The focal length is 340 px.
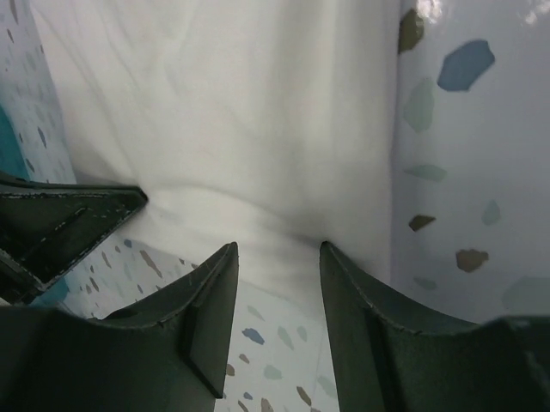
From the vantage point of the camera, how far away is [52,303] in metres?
0.498

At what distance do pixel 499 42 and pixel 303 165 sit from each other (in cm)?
7.7

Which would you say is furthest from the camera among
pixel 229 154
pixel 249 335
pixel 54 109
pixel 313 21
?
pixel 54 109

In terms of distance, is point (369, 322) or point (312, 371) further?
point (312, 371)

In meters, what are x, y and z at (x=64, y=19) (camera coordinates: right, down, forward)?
(-0.144, -0.127, 0.221)

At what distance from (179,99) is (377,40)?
112 millimetres

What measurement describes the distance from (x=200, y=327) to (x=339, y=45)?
4.01 inches

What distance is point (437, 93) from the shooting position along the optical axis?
104 millimetres

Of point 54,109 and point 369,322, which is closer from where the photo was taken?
point 369,322

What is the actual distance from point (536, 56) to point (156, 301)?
11.6 cm

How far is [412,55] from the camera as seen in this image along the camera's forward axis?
105mm

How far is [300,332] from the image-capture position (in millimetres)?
189

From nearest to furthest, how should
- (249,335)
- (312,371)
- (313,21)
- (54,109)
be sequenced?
(313,21) → (312,371) → (249,335) → (54,109)

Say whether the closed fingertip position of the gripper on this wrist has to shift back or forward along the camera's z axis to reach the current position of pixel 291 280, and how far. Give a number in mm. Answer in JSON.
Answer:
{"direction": "forward", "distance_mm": 27}

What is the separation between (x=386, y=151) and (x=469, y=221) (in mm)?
37

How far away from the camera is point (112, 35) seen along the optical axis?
19.9 cm

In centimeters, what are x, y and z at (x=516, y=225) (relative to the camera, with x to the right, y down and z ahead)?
(7.3, 0.4, 10.4)

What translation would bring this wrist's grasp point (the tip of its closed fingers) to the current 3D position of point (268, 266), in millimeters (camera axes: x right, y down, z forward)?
(-6, 12, 32)

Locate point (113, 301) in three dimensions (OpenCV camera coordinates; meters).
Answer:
(-0.190, 0.102, 0.380)

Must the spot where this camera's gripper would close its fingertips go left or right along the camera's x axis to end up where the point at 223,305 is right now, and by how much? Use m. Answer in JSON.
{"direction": "left", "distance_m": 0.018}

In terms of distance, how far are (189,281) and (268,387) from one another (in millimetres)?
168

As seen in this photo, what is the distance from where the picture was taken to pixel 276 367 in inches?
8.53

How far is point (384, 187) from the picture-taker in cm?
12.7

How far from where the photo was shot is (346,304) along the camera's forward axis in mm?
93

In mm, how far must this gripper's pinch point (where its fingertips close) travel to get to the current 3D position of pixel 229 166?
53

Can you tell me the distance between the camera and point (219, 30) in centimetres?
14.8

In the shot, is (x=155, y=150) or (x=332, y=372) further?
(x=155, y=150)
